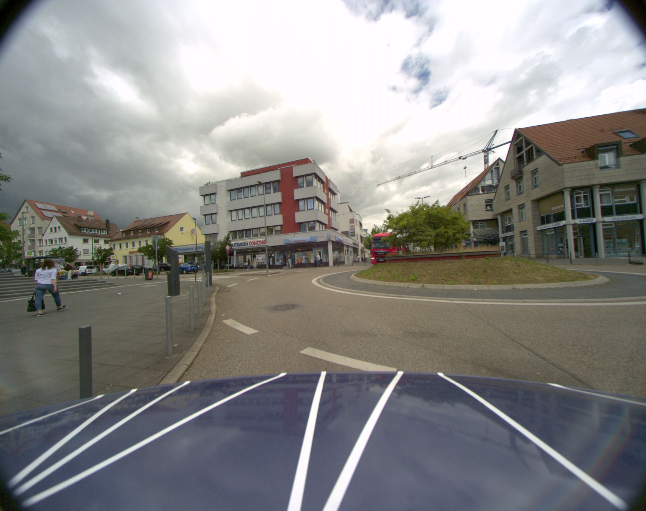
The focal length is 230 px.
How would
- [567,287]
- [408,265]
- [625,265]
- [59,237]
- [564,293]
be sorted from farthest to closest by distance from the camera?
[59,237], [625,265], [408,265], [567,287], [564,293]

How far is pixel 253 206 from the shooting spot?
124 feet

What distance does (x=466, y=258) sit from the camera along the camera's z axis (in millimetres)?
12089

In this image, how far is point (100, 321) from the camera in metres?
6.52

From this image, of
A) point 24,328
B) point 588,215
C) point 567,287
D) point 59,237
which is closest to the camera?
point 24,328

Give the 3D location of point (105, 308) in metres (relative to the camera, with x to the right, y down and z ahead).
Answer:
(-8.01, 1.84, 8.31)

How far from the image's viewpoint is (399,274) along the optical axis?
459 inches

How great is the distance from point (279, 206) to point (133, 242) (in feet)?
124

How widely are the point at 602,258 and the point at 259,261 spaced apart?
126ft

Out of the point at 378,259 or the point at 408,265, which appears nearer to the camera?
the point at 408,265

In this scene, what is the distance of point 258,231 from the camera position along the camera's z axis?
39.8 metres

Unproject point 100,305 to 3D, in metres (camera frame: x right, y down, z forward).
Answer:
(-8.92, 1.87, 9.03)

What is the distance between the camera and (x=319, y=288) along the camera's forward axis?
1152 cm

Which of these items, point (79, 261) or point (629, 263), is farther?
point (79, 261)

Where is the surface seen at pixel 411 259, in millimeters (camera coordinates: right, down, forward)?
(5125, 111, 13392)

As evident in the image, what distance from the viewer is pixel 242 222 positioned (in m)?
38.5

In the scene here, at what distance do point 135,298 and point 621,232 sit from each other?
45.6 meters

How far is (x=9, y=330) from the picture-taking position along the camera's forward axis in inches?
234

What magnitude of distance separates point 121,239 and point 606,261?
76.0m

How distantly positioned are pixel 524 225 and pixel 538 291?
27272 millimetres

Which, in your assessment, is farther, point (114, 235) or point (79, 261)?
point (114, 235)

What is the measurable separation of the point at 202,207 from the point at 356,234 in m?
32.0

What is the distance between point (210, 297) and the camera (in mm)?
9891
